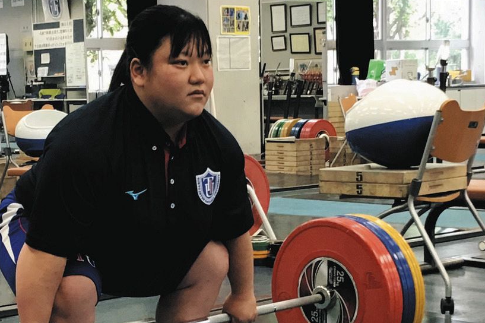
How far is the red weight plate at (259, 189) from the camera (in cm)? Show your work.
Opposite edges: (248, 154), (254, 234)
Actual span ≈ 38.2 cm
Span in the image = √((254 - 248)² + (234 - 154)²) = 80 px
Focal length ≈ 850 px
Distance from the camera = focal length · actual span / span in the image = 850 · 38.2 / 80 = 405.9 cm
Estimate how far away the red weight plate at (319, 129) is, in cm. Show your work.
Opposite edges: (300, 132), (336, 130)
Actual span ≈ 36.5 cm
Span in the image = √((336 - 300)² + (132 - 130)²) = 36 px
Distance from the camera = focal length · actual span / span in the image = 850 · 36.5 / 36 = 861.8 cm
